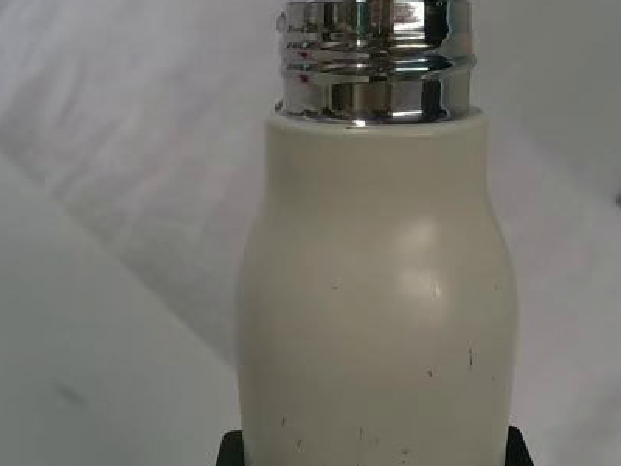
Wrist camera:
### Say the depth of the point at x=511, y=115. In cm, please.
73.7 centimeters

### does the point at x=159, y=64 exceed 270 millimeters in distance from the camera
yes

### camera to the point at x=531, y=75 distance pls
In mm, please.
731 millimeters

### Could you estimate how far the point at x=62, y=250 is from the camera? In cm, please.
51.5 centimeters

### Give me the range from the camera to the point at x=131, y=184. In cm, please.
62.2 centimeters

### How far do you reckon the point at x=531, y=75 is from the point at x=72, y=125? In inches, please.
20.7 inches

